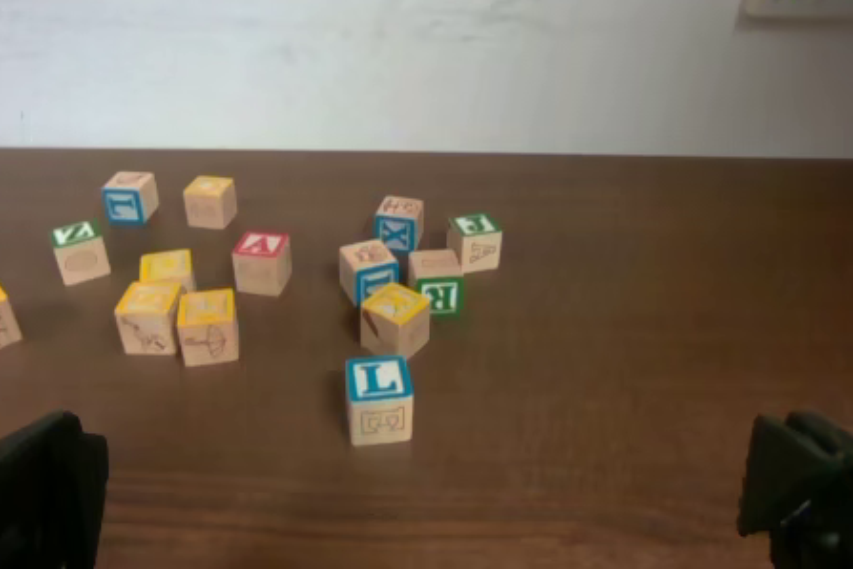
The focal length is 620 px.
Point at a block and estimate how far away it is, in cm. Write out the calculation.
Pixel: (380, 379)
Edge pixels: (376, 357), (383, 441)
Size in the image = √((383 - 376)² + (441 - 357)²) = 84 px
Real size ≈ 4.1 cm
Distance from the camera = focal length · real size / size in the image = 620 · 4.1 / 84 = 30.3 cm
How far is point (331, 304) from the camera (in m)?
0.409
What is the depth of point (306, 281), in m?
0.430
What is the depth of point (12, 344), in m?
0.368
